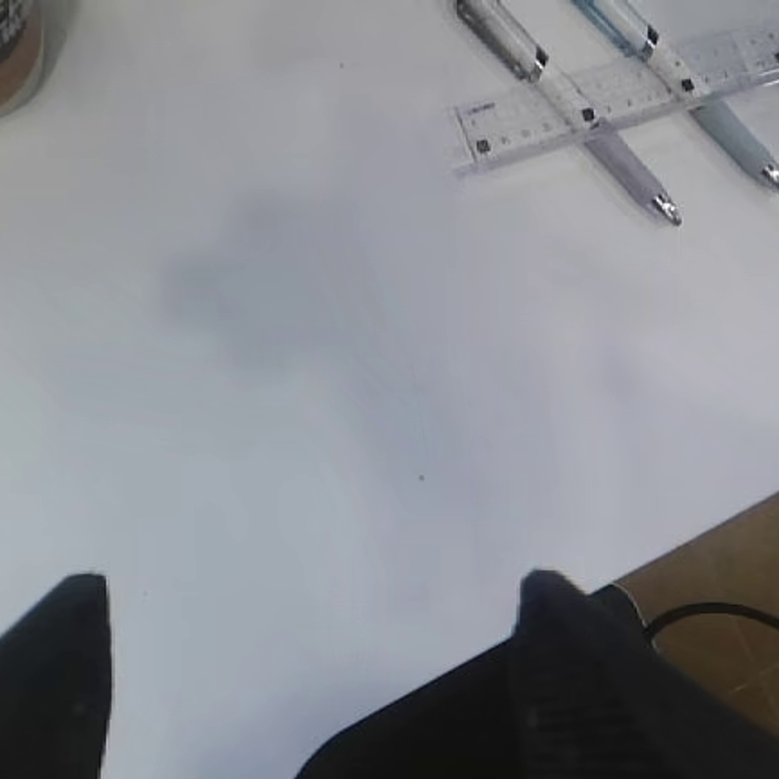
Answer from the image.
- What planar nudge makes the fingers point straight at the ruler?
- right: 0.087 m, up: 0.047 m
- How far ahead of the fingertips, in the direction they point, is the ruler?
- 0.287 m
